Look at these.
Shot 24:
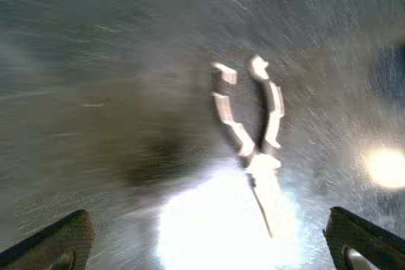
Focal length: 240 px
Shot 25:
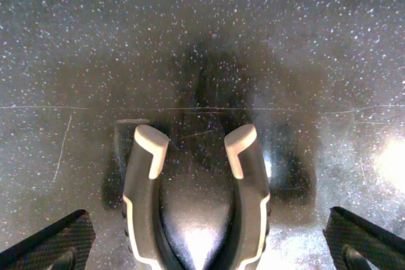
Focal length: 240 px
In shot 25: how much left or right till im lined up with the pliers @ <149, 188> left 2.0 cm
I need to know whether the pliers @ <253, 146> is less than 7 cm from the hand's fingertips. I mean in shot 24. no
